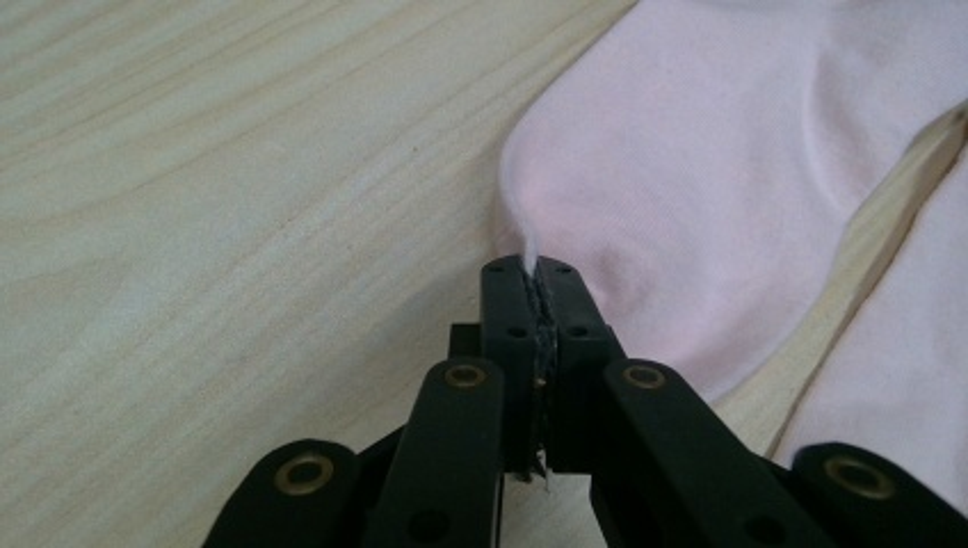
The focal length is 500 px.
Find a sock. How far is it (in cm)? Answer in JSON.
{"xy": [697, 158], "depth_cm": 13.1}
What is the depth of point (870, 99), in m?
0.14
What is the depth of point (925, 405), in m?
0.12
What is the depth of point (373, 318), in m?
0.11
